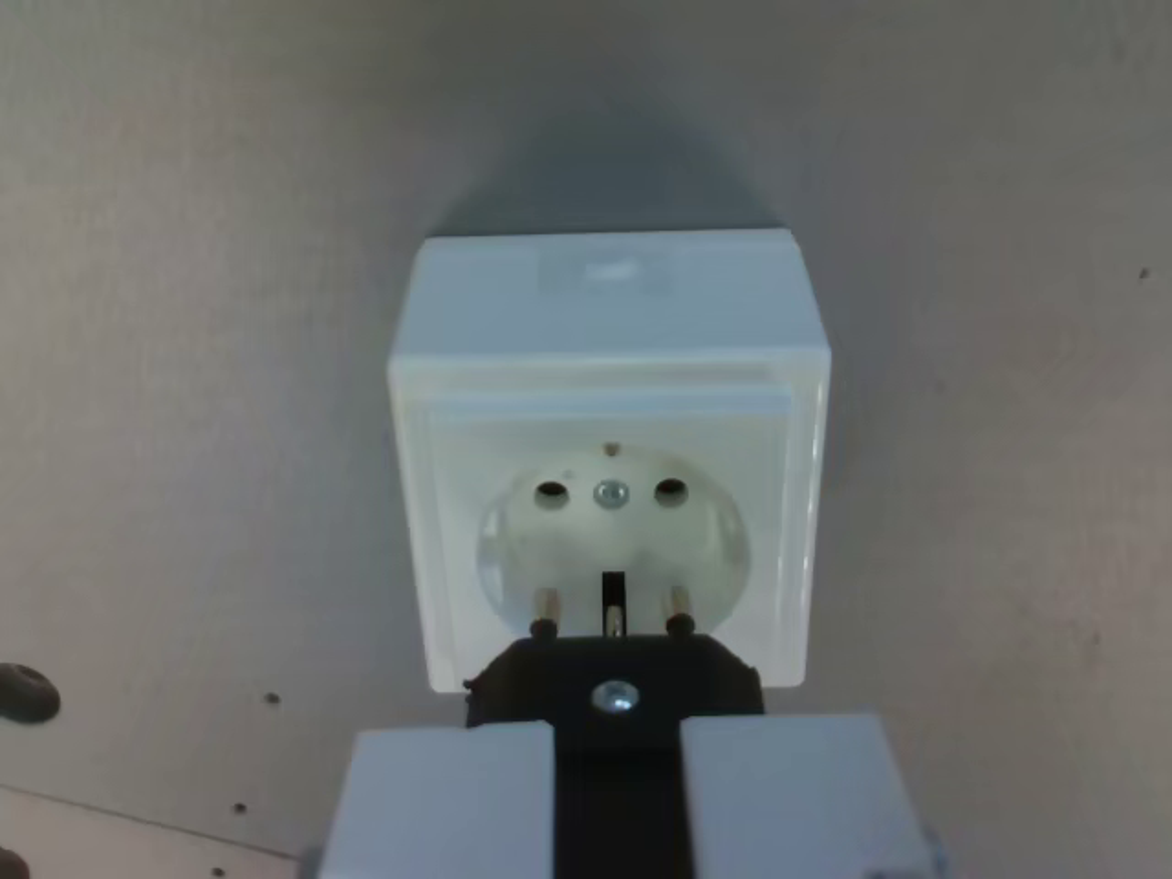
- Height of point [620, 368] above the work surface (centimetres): 4.7
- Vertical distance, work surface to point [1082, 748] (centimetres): 0.0
